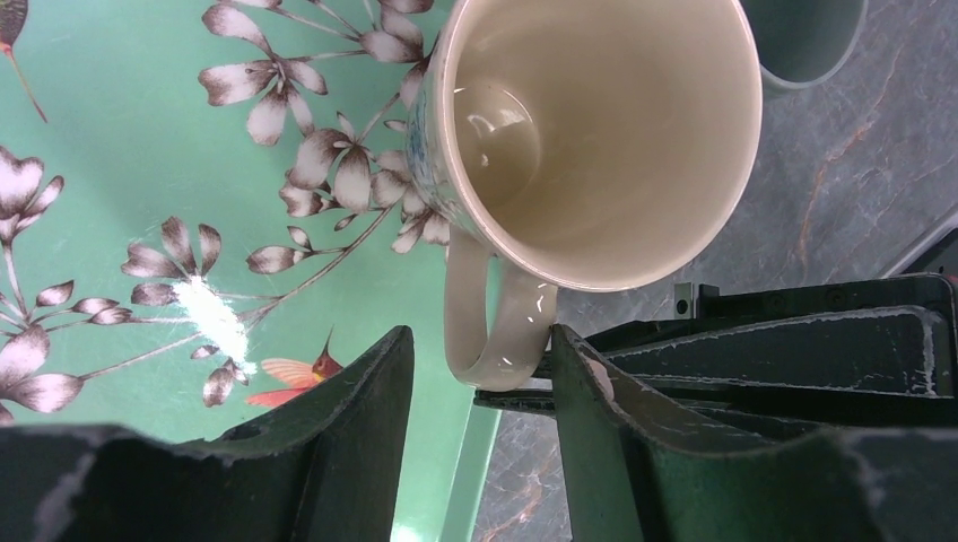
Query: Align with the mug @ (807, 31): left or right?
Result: The side of the gripper that the mug @ (807, 31) is on is the right.
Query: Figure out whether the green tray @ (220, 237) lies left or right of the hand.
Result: Relative to my fingers, the green tray is on my left.
